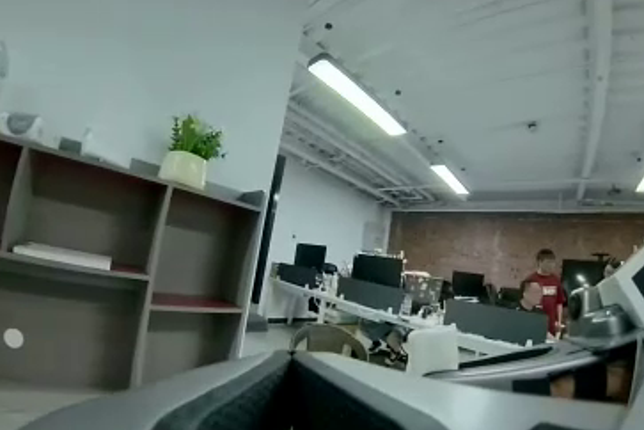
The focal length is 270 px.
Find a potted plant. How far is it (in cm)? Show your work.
Position in the image: (196, 141)
Edge pixels: (170, 145), (213, 157)
Span in pixels = sqrt((213 - 170)**2 + (157 - 145)**2) = 45 px
Actual span ~ 10.8 cm
Distance = focal length * actual span / span in pixels = 270 * 10.8 / 45 = 64.8 cm
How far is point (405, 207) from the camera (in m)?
5.236
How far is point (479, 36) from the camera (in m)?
1.429
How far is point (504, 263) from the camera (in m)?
3.747
